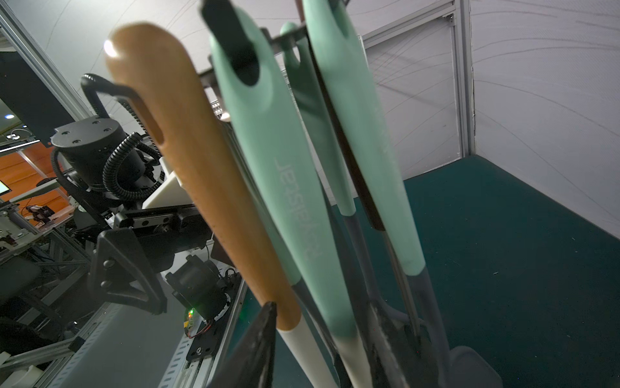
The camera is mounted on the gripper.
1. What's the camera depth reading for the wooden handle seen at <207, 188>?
71 mm.
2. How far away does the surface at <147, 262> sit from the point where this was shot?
199 mm.
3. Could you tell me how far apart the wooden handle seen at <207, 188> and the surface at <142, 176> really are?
247 mm.
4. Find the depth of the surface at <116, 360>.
517 mm.
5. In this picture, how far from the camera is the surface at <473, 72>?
581 mm.
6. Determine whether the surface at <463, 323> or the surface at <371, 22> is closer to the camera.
The surface at <463, 323>.
